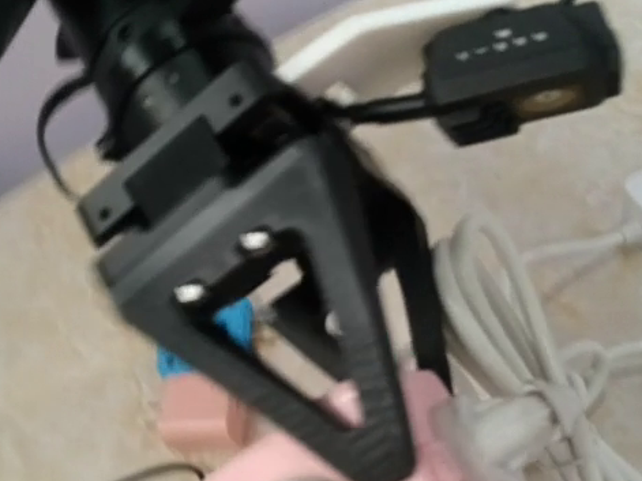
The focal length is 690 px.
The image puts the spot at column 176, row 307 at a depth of 16 centimeters.
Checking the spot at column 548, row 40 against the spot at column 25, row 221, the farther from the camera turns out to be the spot at column 25, row 221.
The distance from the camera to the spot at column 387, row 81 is 20 centimeters.
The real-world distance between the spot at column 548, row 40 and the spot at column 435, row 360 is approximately 10 centimeters.
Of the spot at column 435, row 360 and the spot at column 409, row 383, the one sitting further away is the spot at column 435, row 360.
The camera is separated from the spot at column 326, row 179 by 15 centimeters.
